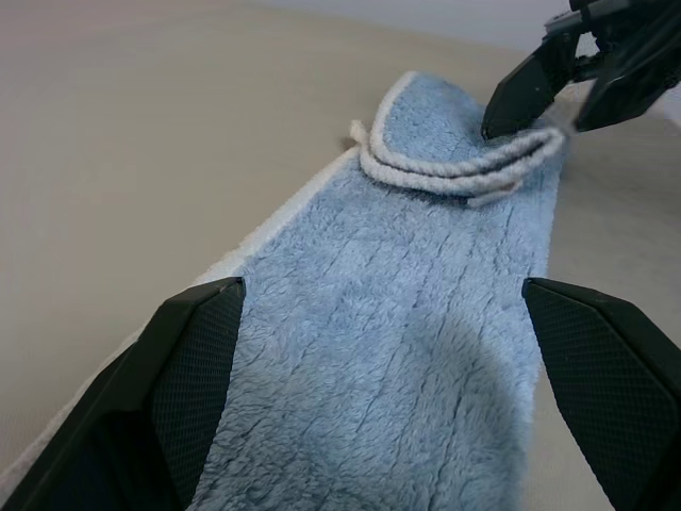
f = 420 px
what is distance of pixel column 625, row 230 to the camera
Depth: 20.4 centimeters.
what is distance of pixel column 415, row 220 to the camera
Depth: 18.3 centimeters.
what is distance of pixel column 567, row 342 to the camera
Depth: 8.5 centimeters.
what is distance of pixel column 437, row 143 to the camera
Depth: 22.6 centimeters.
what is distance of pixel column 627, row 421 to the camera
Depth: 6.6 centimeters.
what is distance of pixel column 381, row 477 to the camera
Depth: 10.0 centimeters.
